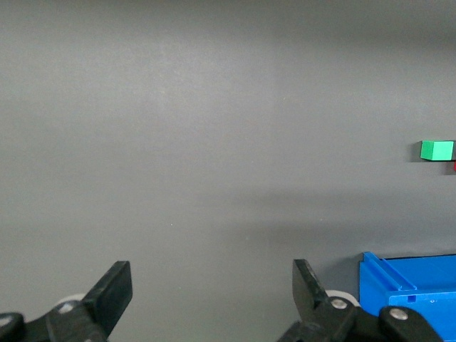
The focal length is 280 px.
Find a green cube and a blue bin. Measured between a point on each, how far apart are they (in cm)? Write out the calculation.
Green cube: at (432, 149), depth ≈ 52.7 cm
Blue bin: at (420, 284), depth ≈ 48.1 cm
Offset in the image plane ≈ 24.7 cm
Depth offset = 52.7 − 48.1 = 4.6 cm
Distance = √(offset in the image plane² + depth offset²) = √(24.7² + 4.6²) = 25.1 cm
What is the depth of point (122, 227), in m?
0.577
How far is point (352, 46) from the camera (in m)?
0.518
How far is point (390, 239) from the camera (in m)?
0.579
